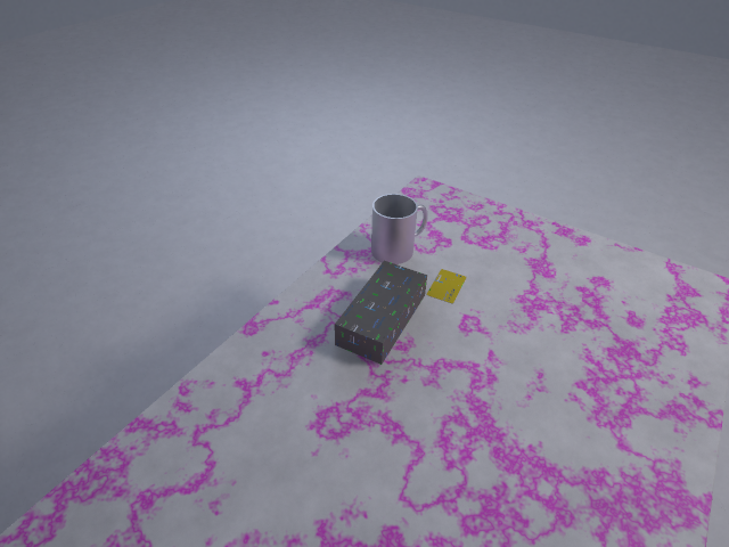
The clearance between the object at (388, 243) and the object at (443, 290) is 0.068 metres.
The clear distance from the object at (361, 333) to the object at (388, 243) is 0.054 metres.
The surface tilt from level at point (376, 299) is 0 deg.
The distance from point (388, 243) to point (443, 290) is 0.141 metres.
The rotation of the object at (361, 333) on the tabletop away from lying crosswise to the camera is 62 deg.
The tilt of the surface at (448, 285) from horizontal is 0 deg.
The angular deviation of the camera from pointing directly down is 49 deg.
